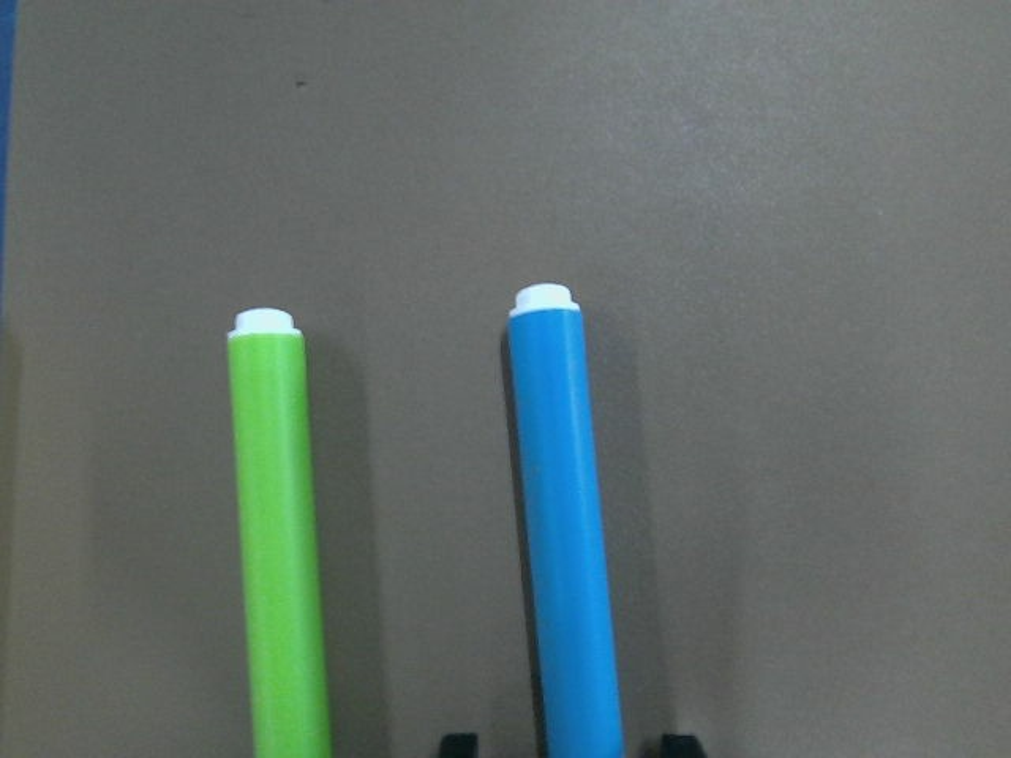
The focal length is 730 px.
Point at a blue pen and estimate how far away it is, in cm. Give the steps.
Position in the image: (545, 319)
Endpoints: (526, 526), (601, 518)
Size in pixels = sqrt((601 - 526)**2 + (526 - 518)**2) = 75 px
True size ~ 1.6 cm
Distance = focal length * true size / size in pixels = 730 * 1.6 / 75 = 15.6 cm
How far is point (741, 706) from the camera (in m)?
0.15
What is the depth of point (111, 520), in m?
0.16
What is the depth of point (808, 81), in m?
0.17
